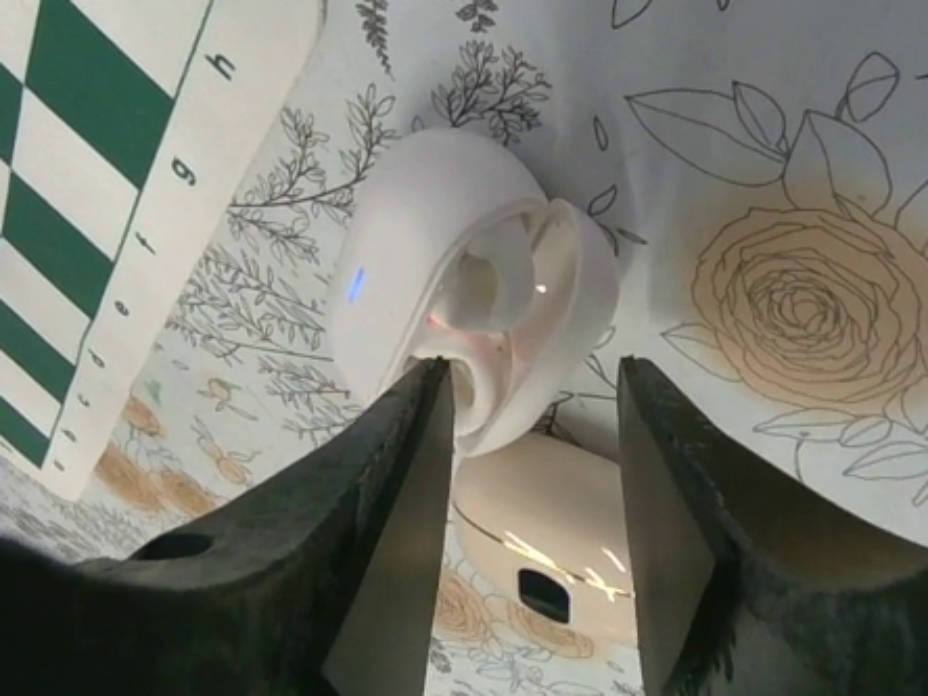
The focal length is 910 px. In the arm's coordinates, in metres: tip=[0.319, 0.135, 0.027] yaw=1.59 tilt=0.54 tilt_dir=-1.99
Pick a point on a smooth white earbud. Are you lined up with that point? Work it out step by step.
Smooth white earbud: at (488, 283)
Spot straight below the gripper: (550, 354)
Gap right in the picture ≈ -0.009 m
Gap up in the picture ≈ 0.015 m
Picture right, in the arm's axes = (cos(yaw), sin(yaw)) = (cos(1.59), sin(1.59)) = (-0.019, 1.000)
Picture up, in the arm's axes = (-sin(yaw), cos(yaw)) = (-1.000, -0.019)
Move = gap right × picture right + gap up × picture up = -0.009 × (-0.019, 1.000) + 0.015 × (-1.000, -0.019) = (-0.015, -0.009) m
Target = tip + move = (0.319, 0.135) + (-0.015, -0.009) = (0.304, 0.126) m
Length of the move = √((-0.015)² + (-0.009)²) = 0.017 m
Lined up (within 0.02 m)? 0.017 < 0.02, so yes
